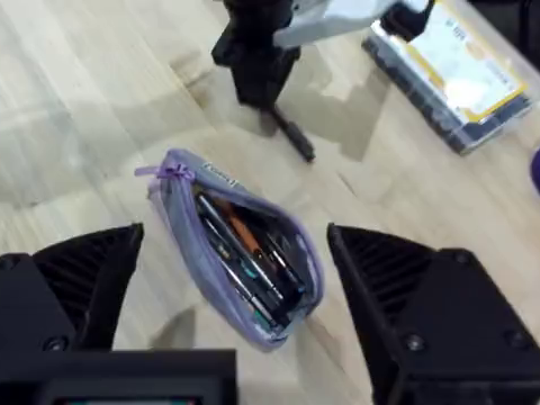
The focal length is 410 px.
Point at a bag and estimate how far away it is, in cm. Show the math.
Position in the image: (243, 253)
Edges: (178, 148), (294, 323)
Apparent span = √((294 − 178)² + (323 − 148)²) = 210 px
True span ≈ 20.9 cm
Distance = focal length × true span ÷ apparent span = 410 × 20.9 ÷ 210 = 40.8 cm
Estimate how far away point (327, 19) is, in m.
0.329
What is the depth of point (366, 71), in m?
0.535
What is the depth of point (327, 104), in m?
0.517
